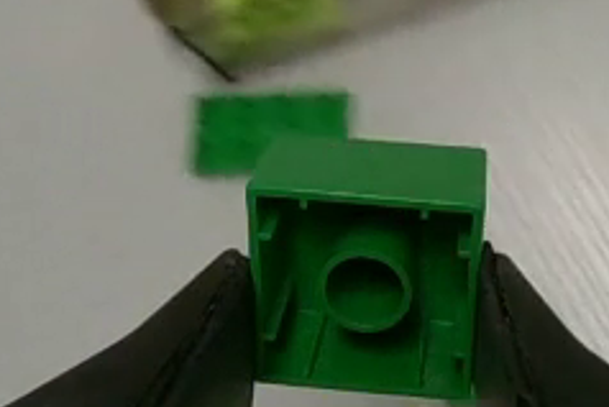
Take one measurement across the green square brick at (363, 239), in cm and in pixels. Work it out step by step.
True size ~ 3.5 cm
Edges: (354, 389), (370, 141)
Size in pixels = sqrt((370 - 354)**2 + (389 - 141)**2) = 249 px
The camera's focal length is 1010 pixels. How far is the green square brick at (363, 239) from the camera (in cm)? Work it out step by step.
Depth = focal length * true size / size in pixels = 1010 * 3.5 / 249 = 14.2 cm
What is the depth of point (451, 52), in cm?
39.5
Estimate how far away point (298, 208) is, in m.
0.139
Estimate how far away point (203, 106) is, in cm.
40.1
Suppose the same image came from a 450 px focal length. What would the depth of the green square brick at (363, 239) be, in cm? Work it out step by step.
Depth = focal length * true size / size in pixels = 450 * 3.5 / 249 = 6.3 cm
